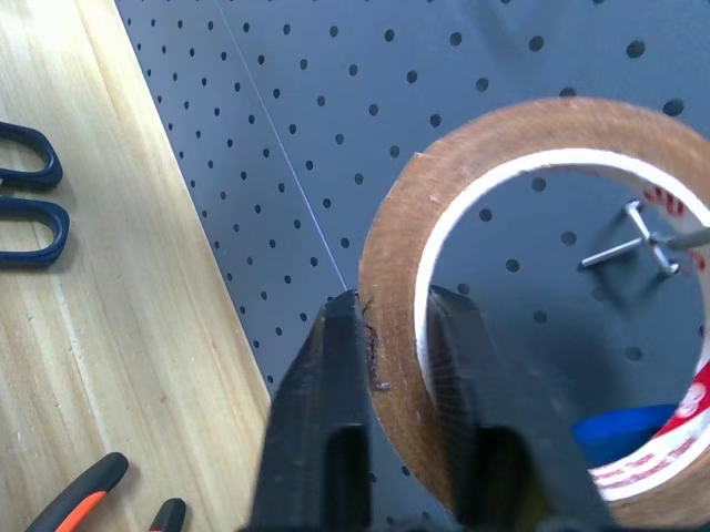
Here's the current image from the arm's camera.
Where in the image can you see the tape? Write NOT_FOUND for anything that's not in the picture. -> (x=388, y=320)
